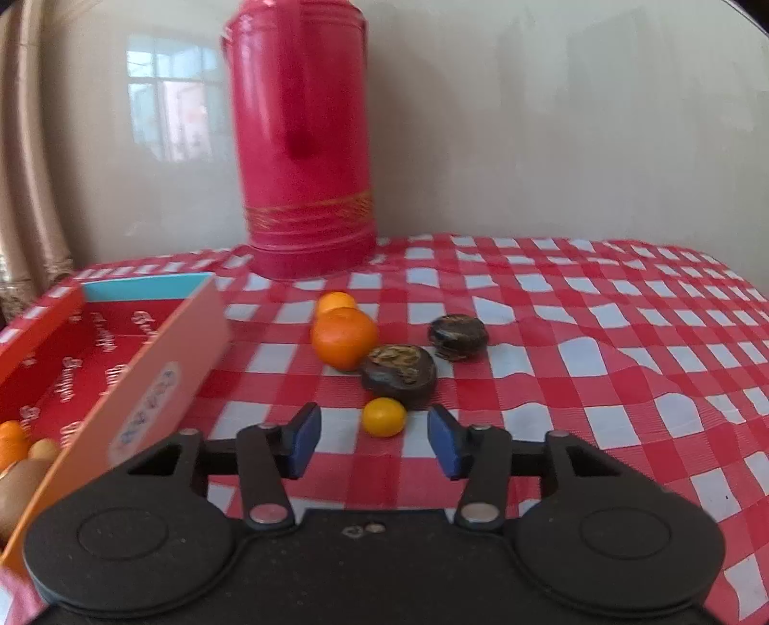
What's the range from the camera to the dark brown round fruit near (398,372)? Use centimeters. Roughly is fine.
approx. 19 centimeters
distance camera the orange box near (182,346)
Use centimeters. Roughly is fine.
approx. 20 centimeters
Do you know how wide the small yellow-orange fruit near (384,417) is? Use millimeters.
approx. 23 millimeters
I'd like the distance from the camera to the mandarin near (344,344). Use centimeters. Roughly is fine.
approx. 21 centimeters
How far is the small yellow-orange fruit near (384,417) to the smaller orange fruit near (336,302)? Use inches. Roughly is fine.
approx. 4 inches
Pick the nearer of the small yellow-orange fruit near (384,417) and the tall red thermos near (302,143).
the small yellow-orange fruit
